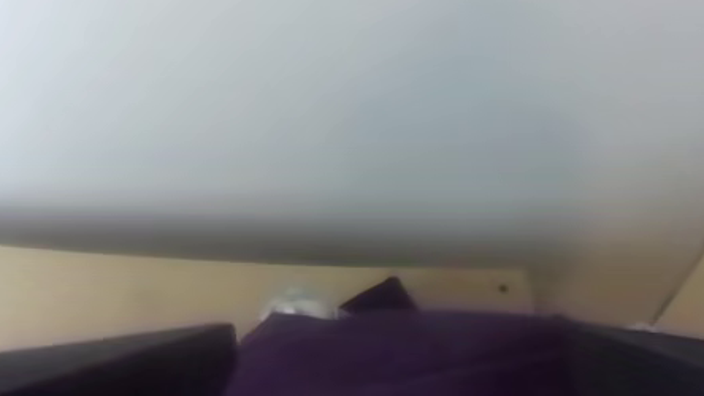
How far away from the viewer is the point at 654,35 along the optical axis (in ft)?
1.315

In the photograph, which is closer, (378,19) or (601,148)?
(378,19)

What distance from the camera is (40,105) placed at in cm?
47.6

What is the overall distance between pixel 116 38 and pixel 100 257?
0.622 ft

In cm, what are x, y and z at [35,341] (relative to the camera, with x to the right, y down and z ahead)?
(-26.2, 11.5, 38.2)

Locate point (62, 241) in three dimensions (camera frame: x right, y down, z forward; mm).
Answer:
(-363, 53, 612)

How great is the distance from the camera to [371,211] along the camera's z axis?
561 millimetres

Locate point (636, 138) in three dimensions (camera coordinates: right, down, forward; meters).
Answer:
(0.277, -0.059, 0.480)

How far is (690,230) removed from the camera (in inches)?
22.46

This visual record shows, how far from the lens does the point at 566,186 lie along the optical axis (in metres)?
0.529

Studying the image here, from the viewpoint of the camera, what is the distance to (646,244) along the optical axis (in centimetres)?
58.7

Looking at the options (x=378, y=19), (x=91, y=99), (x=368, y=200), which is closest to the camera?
(x=378, y=19)

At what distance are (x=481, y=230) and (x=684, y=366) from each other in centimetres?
52.4

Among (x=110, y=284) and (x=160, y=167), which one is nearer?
(x=110, y=284)

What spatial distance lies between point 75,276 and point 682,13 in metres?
0.570

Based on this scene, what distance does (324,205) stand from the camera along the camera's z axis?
556 millimetres

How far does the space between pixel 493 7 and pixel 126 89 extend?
0.328 meters

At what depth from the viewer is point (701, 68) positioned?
1.373 ft

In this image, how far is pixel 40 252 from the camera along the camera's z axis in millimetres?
447

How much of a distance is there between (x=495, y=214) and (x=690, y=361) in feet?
1.671

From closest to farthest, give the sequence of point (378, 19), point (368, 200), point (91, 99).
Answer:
point (378, 19), point (91, 99), point (368, 200)

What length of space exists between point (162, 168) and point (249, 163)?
9.3 cm

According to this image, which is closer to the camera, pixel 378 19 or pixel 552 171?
pixel 378 19
